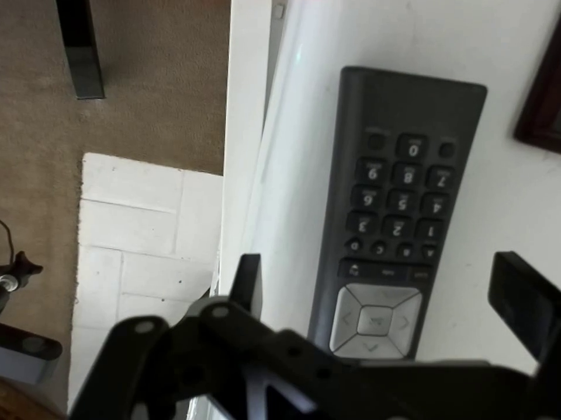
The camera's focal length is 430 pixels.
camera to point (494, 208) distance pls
7.4 in.
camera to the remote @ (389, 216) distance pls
6.1 in.
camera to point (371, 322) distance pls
6.6 in.
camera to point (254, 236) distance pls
8.1 in.
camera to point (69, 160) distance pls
54.3 in.
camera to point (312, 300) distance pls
7.4 in.
